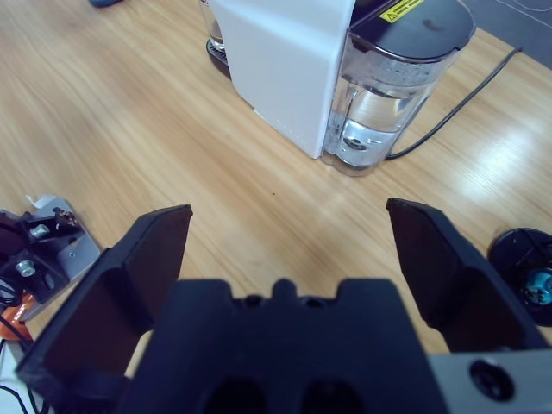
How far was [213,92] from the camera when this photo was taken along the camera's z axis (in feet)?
1.289

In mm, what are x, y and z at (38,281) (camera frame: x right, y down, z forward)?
(-263, 68, 269)

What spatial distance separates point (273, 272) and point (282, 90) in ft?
0.679

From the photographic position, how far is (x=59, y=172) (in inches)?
13.47

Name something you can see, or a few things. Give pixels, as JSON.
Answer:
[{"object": "black power cable", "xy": [467, 97]}]

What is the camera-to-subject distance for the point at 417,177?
1.097ft

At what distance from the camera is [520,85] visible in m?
0.394

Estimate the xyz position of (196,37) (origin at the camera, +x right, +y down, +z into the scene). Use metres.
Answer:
(-0.151, -0.314, 0.441)

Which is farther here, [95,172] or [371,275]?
[95,172]

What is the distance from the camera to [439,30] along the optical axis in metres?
0.190

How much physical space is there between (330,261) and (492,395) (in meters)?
0.254

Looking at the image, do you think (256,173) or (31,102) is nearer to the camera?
(256,173)

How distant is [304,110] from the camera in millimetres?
287

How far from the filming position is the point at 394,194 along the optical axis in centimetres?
32.6

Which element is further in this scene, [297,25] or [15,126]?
[15,126]

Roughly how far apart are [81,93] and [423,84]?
0.479 meters

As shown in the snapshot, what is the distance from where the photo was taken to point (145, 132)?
0.365m

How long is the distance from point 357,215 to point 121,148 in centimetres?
33.2
